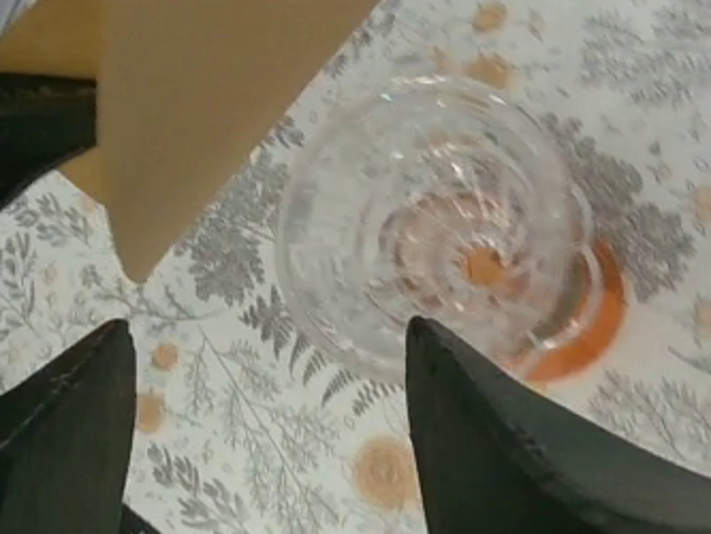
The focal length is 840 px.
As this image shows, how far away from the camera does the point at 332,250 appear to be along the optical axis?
0.51 meters

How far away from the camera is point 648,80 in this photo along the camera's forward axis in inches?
18.36

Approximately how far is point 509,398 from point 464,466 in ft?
0.04

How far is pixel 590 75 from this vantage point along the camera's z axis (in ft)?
1.57

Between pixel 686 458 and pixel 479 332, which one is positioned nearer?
pixel 686 458

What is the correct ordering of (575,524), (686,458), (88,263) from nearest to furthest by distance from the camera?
(575,524), (686,458), (88,263)

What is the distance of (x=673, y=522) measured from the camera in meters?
0.07

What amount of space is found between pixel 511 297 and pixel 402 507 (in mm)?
133

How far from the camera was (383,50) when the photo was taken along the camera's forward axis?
535mm

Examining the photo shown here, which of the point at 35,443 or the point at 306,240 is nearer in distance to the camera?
the point at 35,443

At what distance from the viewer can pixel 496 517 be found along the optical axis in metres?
0.10

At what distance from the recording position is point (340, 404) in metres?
0.51

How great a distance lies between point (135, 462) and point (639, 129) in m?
0.38

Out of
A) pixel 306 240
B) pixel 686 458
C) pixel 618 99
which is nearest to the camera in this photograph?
pixel 686 458

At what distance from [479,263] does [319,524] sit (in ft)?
0.59

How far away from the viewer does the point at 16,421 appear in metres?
0.09

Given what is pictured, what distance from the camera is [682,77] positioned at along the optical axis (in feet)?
1.51

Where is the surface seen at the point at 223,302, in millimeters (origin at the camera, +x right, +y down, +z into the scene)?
(-89, 23, 553)

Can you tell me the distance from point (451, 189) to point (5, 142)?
1.154 feet

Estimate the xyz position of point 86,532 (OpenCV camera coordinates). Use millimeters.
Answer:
(-37, 36, 112)

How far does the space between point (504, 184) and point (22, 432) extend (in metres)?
0.42

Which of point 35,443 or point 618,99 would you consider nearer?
point 35,443

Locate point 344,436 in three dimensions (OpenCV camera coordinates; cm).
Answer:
(-0.7, 10.0, 50.3)
